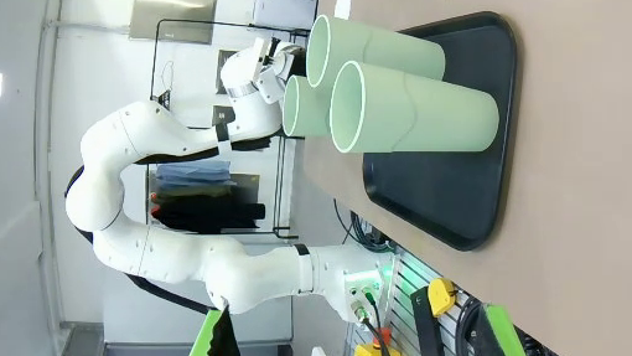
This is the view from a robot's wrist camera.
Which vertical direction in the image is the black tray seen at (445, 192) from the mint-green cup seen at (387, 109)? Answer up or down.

down

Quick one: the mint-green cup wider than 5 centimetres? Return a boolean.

true

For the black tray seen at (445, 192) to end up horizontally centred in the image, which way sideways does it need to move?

left

